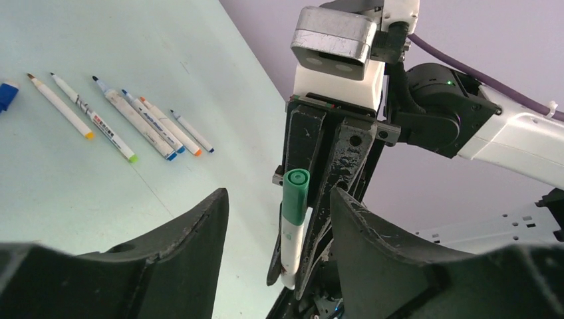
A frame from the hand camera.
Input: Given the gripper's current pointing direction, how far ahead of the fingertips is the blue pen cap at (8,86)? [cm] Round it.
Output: 15 cm
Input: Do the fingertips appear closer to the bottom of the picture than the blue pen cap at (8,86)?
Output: Yes
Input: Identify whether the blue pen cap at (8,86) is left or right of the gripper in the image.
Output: Left
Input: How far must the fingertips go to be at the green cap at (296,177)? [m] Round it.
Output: 0.02 m
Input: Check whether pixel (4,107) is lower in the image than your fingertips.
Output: No
